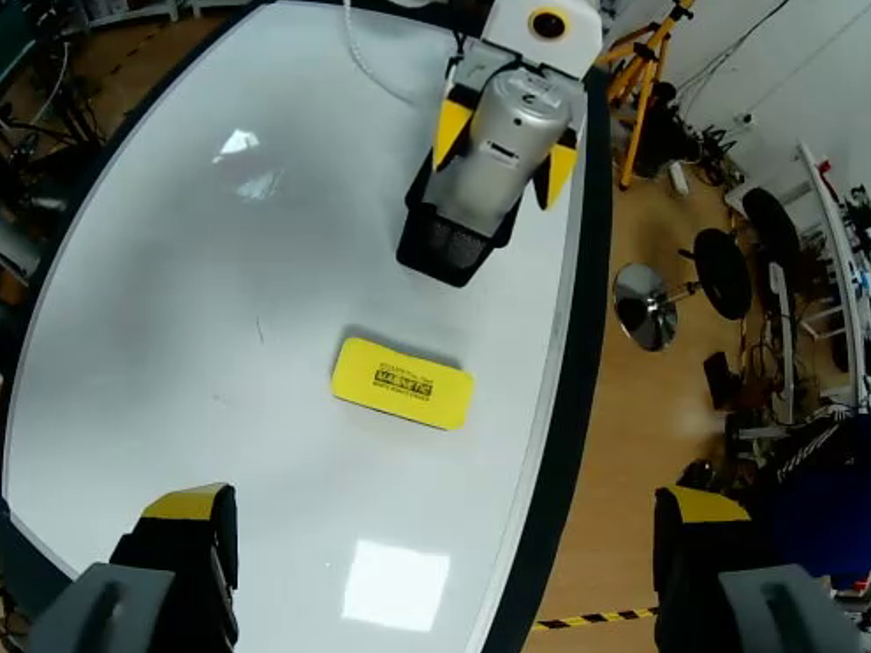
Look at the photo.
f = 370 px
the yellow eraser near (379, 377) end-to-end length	0.11 m
